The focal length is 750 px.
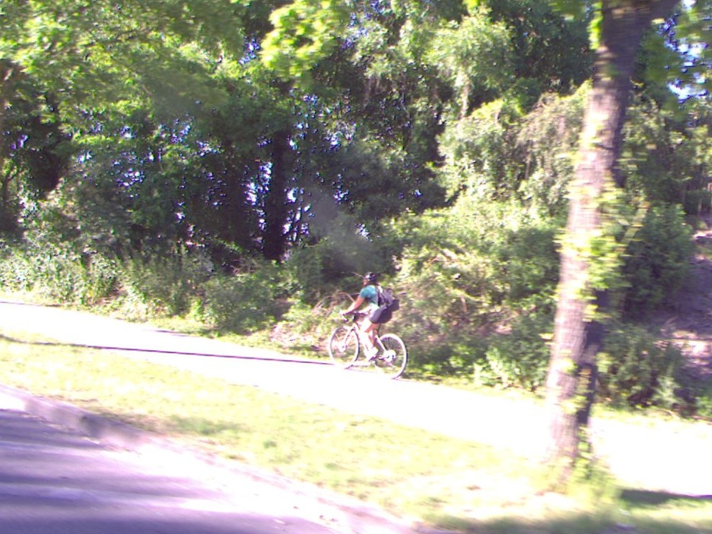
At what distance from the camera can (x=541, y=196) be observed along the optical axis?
57.9ft

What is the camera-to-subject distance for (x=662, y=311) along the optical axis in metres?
14.2

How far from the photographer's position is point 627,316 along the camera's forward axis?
14.1 meters

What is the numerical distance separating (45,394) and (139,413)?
1120mm

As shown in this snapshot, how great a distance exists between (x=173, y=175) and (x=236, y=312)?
656 centimetres

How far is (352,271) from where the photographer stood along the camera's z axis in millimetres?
18320

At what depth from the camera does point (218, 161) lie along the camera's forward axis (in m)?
23.7

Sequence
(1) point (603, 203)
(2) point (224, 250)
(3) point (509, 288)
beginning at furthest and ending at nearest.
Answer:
(2) point (224, 250), (3) point (509, 288), (1) point (603, 203)

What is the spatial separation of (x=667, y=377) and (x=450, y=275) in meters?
5.53

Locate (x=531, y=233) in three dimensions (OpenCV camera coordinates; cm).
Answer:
(351, -67, 1476)

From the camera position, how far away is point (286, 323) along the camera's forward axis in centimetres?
1690

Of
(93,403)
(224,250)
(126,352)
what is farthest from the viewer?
(224,250)

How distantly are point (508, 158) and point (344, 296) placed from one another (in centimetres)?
579

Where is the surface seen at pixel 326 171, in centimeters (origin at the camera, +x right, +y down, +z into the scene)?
(-76, -258, 2214)

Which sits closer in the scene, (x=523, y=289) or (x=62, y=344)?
(x=62, y=344)

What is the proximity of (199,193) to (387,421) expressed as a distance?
15.1m

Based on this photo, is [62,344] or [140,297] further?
[140,297]

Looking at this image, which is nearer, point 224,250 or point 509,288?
point 509,288

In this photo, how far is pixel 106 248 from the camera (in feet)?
73.8

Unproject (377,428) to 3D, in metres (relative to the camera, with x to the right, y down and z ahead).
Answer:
(0.24, 1.71, 8.27)

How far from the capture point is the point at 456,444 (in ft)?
25.3

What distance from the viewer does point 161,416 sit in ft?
25.6

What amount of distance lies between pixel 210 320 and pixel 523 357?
840 centimetres
